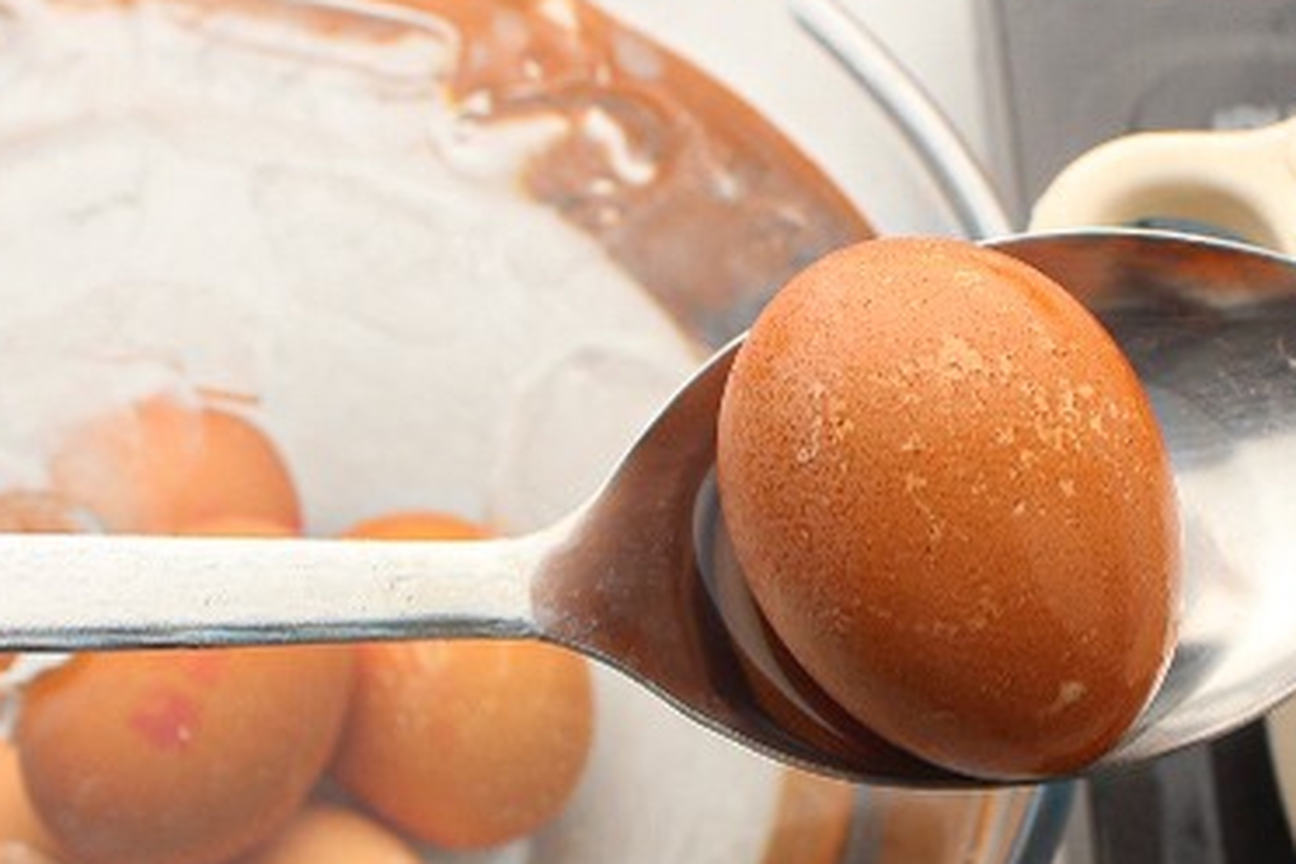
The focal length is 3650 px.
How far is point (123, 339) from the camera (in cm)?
51.9
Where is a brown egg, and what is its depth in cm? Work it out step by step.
Position in the image: (952, 503)
Edges: (834, 252), (1078, 761)
Size in the image = √((1078 - 834)² + (761 - 252)²) = 564 px
Actual size ≈ 6.2 cm
Depth = focal length · actual size / size in the image = 3650 · 6.2 / 564 = 40.1 cm
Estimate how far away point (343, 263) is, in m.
0.525
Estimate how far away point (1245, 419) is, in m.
0.446
